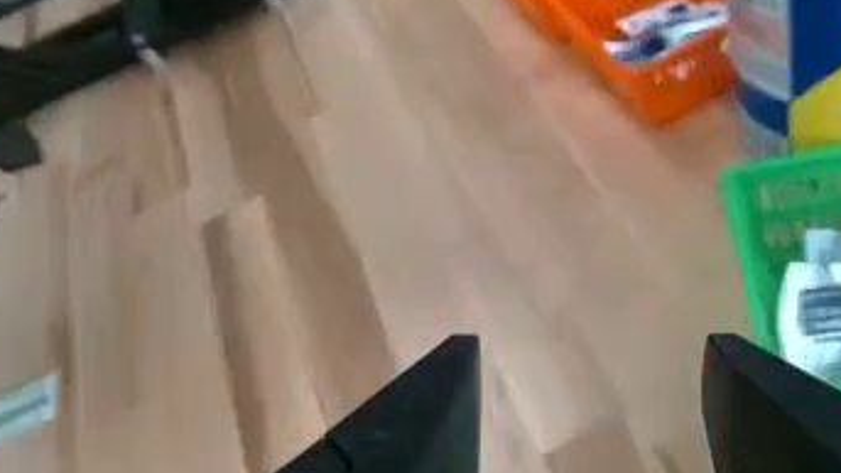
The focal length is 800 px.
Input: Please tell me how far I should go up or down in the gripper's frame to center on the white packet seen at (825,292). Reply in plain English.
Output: In the gripper's frame, the vertical correction needed to align with the white packet seen at (825,292) is 79 mm down.
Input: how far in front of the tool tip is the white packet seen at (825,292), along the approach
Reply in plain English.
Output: Ignoring sideways offset, the white packet seen at (825,292) is ahead of the fingertips along the approach axis by 189 mm.
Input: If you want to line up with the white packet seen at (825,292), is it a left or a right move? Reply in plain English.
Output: The white packet seen at (825,292) lies to the gripper's right.
